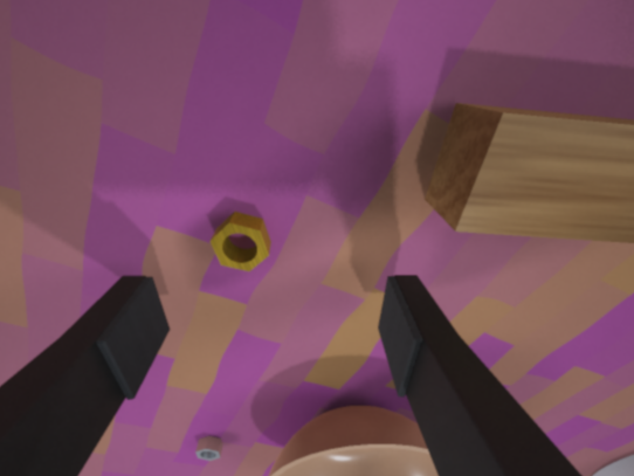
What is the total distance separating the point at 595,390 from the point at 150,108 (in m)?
0.23

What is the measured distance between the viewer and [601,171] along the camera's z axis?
0.222 ft

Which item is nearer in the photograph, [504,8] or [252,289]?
[504,8]

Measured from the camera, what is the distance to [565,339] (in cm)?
13.1

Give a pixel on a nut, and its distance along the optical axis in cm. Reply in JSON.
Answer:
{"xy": [236, 253], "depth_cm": 9.4}

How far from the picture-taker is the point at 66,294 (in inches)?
4.07

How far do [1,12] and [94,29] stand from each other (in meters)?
0.02

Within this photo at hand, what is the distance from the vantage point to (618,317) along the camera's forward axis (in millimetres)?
125

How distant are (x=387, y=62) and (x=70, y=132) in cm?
8.6

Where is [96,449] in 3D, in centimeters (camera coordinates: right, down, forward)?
(-13.2, 12.7, 16.3)

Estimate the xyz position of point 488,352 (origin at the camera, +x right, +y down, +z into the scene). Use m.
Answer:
(0.078, 0.053, 0.133)

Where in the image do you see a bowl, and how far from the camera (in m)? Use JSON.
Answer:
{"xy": [355, 471], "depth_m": 0.170}

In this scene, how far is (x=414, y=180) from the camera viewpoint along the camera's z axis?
8.8 cm

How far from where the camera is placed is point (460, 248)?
0.335 feet

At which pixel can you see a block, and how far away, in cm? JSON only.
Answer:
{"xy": [559, 176], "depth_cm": 6.8}

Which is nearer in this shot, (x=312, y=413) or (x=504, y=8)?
(x=504, y=8)

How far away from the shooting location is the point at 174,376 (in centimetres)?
13.1

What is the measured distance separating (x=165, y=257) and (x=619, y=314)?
0.603 ft

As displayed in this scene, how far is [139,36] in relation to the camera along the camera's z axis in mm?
66
